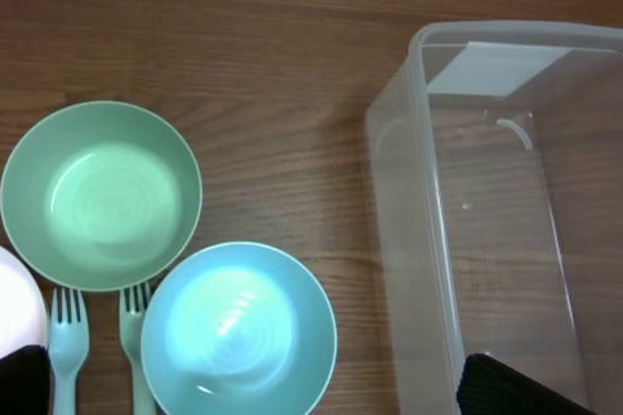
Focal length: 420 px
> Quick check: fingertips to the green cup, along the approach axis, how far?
About 211 millimeters along the axis.
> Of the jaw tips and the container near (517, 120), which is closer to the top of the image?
The container near (517, 120) is closer to the top edge than the jaw tips.
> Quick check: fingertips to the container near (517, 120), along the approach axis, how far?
About 302 millimeters along the axis.
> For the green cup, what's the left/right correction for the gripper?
I'd say 110 millimeters left.
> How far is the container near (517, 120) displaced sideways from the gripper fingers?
From here, 233 millimeters right.
